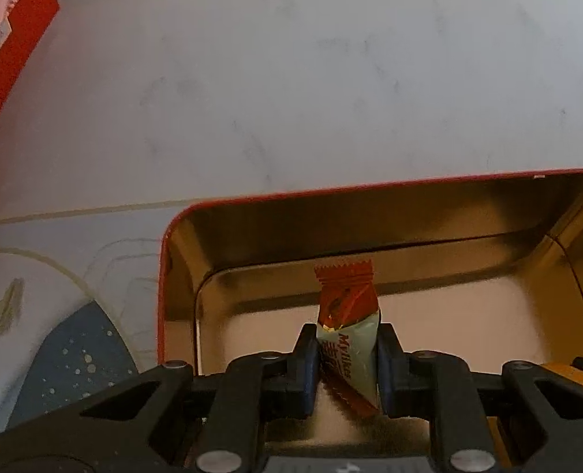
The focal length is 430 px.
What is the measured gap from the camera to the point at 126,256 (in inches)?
8.32

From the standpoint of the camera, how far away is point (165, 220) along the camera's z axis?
0.221m

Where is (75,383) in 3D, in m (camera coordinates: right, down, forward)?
(-0.104, 0.069, 0.178)

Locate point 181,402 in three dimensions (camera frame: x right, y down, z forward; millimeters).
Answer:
(-25, 37, 89)

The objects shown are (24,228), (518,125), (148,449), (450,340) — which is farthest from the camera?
(518,125)

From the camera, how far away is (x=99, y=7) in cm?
34.5

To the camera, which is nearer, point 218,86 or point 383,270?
point 383,270

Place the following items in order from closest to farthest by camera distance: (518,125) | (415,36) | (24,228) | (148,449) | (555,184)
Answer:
1. (148,449)
2. (555,184)
3. (24,228)
4. (518,125)
5. (415,36)

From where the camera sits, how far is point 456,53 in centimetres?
28.5

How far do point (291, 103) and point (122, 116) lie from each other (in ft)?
0.371

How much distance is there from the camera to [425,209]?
0.164 meters

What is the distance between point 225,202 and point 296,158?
0.317 ft

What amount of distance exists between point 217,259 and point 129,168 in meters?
0.102

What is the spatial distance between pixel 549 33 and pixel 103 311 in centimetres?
40.4

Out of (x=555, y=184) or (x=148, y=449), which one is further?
(x=555, y=184)

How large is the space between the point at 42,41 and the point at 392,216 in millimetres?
363

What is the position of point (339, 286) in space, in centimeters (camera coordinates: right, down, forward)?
(1.5, 1.6, 13.9)

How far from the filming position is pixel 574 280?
6.89 inches

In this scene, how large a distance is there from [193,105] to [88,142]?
7.3cm

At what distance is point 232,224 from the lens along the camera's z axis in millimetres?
160

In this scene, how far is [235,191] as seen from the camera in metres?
0.228

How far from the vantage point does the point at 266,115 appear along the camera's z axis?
0.838 ft

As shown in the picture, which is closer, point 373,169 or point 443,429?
point 443,429
